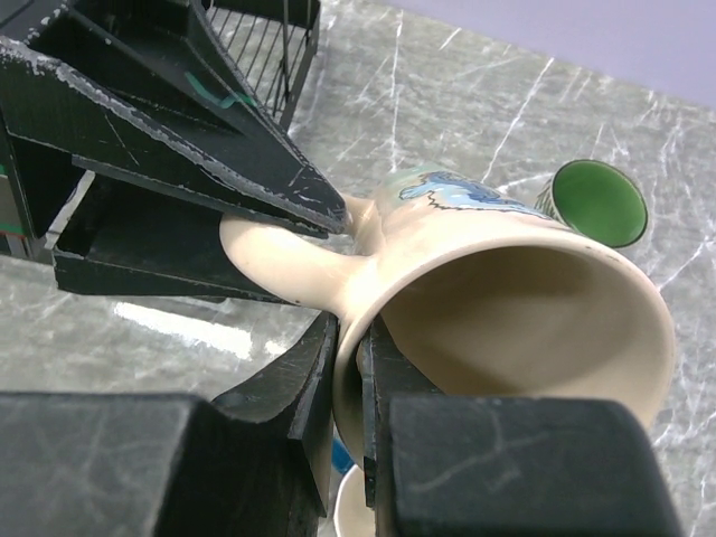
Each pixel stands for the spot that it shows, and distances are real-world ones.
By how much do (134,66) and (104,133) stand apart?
23 mm

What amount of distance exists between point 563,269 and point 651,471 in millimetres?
122

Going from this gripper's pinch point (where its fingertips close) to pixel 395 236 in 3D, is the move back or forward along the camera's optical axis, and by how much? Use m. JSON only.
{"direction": "back", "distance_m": 0.027}

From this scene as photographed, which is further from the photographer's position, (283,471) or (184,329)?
(184,329)

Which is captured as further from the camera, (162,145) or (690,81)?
(690,81)

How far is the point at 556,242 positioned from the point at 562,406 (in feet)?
0.252

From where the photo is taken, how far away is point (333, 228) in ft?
0.408

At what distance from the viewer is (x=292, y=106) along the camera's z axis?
52.8 centimetres

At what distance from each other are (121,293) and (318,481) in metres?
0.101

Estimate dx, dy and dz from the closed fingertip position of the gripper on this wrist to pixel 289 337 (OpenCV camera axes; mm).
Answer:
(-74, 54, 304)

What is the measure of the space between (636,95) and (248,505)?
0.799 meters

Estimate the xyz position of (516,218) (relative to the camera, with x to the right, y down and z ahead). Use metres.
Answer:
(0.038, -0.012, 0.112)

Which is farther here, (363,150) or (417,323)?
(363,150)

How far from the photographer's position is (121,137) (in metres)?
0.101

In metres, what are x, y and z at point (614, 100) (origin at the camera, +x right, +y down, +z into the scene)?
(0.371, -0.249, 0.652)

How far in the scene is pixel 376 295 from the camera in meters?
0.108

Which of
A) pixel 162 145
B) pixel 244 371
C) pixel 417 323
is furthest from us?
pixel 244 371

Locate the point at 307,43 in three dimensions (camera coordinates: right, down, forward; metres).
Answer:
(-0.076, -0.285, 0.558)

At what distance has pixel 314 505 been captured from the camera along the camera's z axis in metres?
0.072

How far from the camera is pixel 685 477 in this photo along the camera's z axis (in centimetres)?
44.9

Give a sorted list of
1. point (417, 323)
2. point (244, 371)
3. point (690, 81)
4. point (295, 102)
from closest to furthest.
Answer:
point (417, 323)
point (244, 371)
point (295, 102)
point (690, 81)

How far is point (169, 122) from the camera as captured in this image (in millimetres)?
118

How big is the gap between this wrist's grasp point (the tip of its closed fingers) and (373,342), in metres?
0.040

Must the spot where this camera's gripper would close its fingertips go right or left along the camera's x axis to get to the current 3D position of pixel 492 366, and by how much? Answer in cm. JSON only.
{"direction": "right", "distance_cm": 5.2}

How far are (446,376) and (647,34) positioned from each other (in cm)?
67.7

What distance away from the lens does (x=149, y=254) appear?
0.448 feet

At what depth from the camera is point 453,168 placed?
56.3 cm
